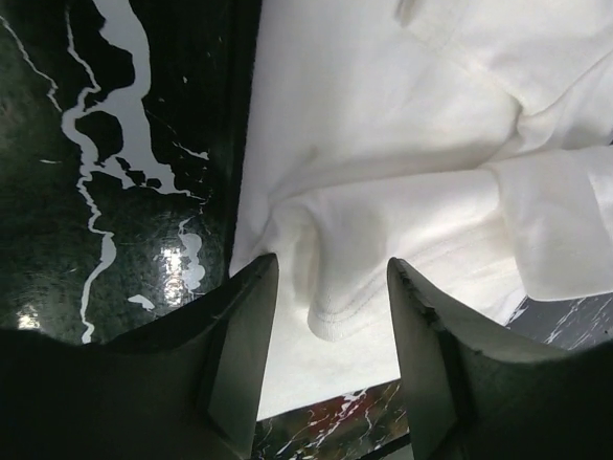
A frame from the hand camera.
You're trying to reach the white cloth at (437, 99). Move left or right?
right
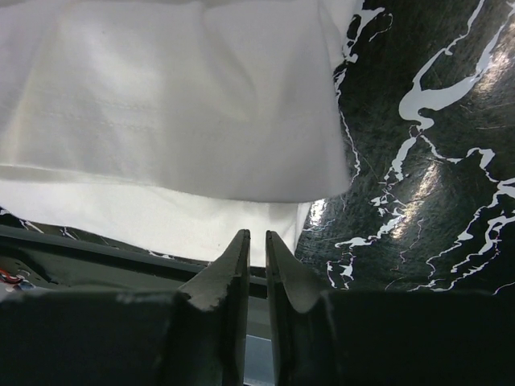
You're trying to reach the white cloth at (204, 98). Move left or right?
left
